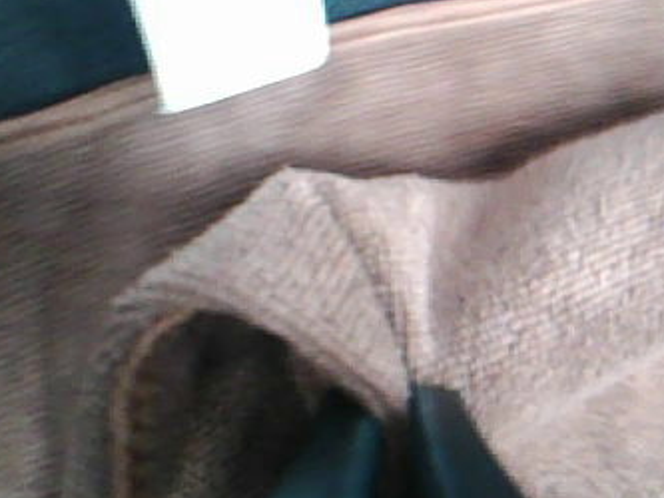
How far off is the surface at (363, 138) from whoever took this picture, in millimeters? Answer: approximately 172 mm
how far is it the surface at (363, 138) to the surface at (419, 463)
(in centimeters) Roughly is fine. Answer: approximately 8 cm
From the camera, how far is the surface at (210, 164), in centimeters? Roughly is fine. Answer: approximately 16 cm
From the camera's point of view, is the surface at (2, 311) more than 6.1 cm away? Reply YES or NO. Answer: YES
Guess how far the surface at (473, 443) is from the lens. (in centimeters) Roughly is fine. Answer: approximately 10 cm
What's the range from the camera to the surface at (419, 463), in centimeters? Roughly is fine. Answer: approximately 10 cm
